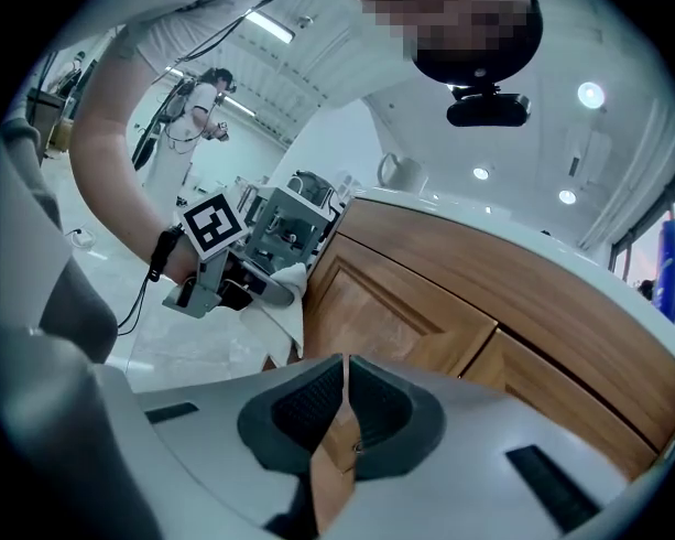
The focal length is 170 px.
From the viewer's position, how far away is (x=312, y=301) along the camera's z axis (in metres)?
0.299

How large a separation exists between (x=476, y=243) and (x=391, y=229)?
109 mm

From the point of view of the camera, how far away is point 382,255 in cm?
22.0

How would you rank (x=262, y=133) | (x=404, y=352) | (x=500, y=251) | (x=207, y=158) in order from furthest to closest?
(x=262, y=133)
(x=207, y=158)
(x=404, y=352)
(x=500, y=251)

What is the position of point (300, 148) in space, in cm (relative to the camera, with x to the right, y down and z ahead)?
(-65.2, -205.1, 242.9)

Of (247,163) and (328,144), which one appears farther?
(247,163)

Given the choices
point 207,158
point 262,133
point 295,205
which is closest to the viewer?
point 295,205

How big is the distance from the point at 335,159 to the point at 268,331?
12.234 feet

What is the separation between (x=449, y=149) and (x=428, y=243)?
744.6 centimetres

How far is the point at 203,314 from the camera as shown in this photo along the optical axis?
0.188m

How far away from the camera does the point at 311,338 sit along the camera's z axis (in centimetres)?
27.2

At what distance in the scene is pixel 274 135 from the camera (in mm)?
4300

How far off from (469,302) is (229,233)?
0.259 metres

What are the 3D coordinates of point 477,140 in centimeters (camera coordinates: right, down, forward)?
(451.7, -430.5, 357.0)

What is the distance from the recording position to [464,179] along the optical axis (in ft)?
17.190

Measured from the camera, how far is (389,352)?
173 mm

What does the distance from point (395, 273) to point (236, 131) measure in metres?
6.251

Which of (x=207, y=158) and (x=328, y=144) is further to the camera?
(x=207, y=158)

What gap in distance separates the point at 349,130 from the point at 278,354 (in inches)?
162.40

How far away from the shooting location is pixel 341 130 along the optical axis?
9.246 feet

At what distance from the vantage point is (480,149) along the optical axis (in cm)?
375.5

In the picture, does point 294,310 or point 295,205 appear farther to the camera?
point 295,205

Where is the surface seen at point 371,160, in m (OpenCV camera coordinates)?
(0.852, -2.838, 3.792)
